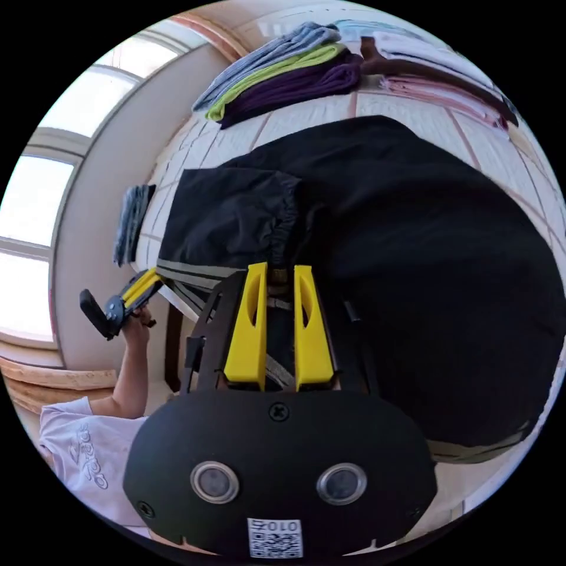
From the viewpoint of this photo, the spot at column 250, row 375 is 0.060 m away.
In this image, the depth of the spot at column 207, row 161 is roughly 0.351 m.
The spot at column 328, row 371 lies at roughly 0.062 m from the camera.
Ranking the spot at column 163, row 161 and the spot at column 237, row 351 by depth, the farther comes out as the spot at column 163, row 161.
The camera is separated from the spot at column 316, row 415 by 0.044 m.
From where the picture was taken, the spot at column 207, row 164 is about 0.345 m away.
